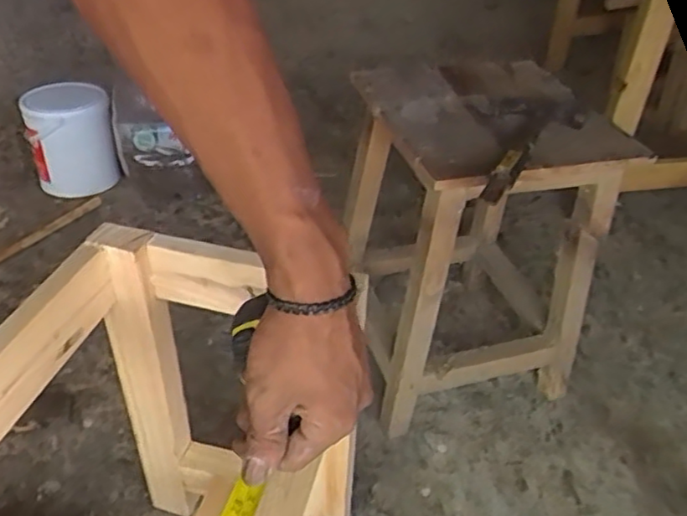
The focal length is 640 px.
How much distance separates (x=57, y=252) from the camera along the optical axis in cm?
128.7

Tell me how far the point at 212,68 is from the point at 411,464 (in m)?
0.776

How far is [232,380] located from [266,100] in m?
0.811

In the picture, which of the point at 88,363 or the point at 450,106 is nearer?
the point at 450,106

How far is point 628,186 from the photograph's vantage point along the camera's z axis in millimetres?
1396

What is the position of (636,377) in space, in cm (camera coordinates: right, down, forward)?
(52.9, 21.6, 116.3)

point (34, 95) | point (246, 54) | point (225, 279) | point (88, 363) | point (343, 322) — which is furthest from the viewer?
point (34, 95)

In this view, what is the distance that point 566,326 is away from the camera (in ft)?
3.363

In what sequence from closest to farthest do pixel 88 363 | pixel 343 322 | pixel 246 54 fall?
pixel 246 54 → pixel 343 322 → pixel 88 363

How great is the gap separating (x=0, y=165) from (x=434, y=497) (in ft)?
4.173

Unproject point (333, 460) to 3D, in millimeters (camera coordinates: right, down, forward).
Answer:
(-11, 227, 723)

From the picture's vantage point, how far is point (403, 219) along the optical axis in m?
1.500

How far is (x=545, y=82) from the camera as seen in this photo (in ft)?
3.237

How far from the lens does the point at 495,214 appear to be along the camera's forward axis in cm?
140.6

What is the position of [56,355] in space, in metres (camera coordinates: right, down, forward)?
(-0.247, 0.084, 0.554)

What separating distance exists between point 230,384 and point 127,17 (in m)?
0.847

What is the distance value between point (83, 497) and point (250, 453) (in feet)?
1.973

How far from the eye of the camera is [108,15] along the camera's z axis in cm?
29.6

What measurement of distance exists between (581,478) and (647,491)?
0.322 feet

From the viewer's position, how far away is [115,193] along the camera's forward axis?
148.0cm

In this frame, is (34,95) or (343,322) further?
(34,95)

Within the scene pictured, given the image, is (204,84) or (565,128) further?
(565,128)

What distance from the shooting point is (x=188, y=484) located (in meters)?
0.799
